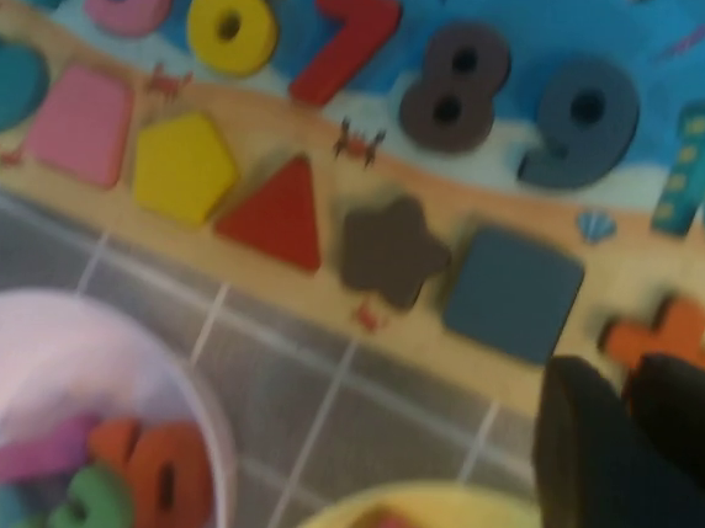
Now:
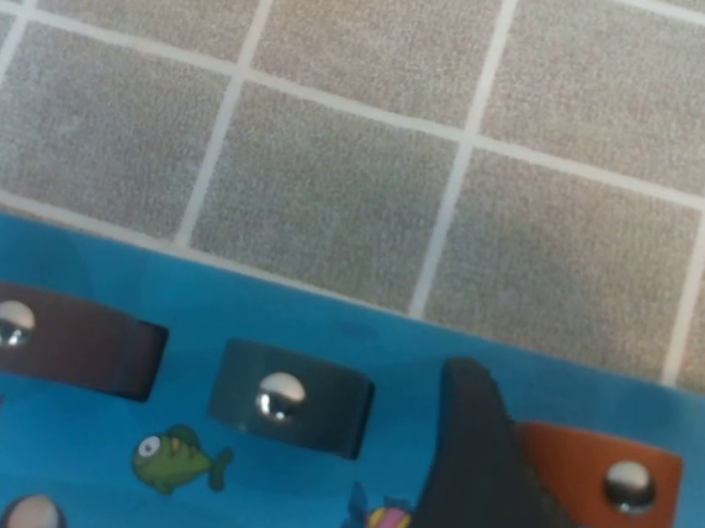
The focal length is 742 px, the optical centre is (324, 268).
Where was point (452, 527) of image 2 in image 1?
on the gripper
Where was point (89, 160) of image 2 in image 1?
out of view
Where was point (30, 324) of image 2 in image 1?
out of view
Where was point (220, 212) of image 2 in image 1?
out of view
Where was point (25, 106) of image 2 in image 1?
out of view
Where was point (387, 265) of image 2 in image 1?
out of view
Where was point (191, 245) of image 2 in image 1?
out of view
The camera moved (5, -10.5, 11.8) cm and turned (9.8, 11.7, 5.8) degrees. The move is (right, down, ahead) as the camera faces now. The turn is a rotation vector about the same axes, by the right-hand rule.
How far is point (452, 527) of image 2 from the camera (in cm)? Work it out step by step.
In image 1: it moves with the camera, so can't triangulate
Estimated depth ≈ 6.8 cm
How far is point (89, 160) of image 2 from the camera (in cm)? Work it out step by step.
In image 1: out of view, so can't triangulate
Estimated depth ≈ 15.5 cm
